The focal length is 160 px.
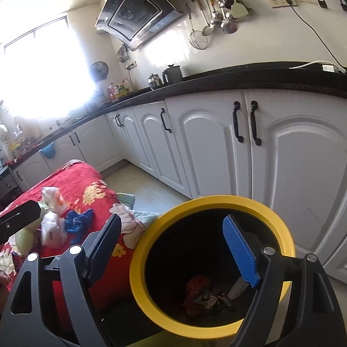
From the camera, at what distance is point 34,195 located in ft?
1.70

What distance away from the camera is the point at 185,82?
1.600ft

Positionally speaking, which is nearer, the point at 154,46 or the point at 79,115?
the point at 154,46

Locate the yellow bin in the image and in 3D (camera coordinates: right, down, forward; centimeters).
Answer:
(277,222), at (17.9, 8.2, 23.0)

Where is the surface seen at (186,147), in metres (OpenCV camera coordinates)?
(0.059, -0.118, 0.744)

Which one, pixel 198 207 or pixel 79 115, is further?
pixel 79 115

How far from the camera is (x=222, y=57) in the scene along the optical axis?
845 mm

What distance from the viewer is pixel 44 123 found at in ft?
5.33

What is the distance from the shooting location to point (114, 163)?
73.09 inches

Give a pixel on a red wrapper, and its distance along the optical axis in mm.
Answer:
(196, 287), 357 mm

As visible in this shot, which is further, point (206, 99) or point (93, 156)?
point (93, 156)

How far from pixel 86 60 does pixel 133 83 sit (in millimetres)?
859

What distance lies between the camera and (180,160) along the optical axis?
846 millimetres

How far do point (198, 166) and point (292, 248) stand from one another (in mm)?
586

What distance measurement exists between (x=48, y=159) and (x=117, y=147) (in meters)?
0.83

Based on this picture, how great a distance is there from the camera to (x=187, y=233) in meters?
0.35

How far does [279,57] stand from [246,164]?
2.218ft

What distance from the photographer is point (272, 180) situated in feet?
1.43

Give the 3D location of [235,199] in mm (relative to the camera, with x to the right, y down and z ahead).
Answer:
(125, 51, 313)
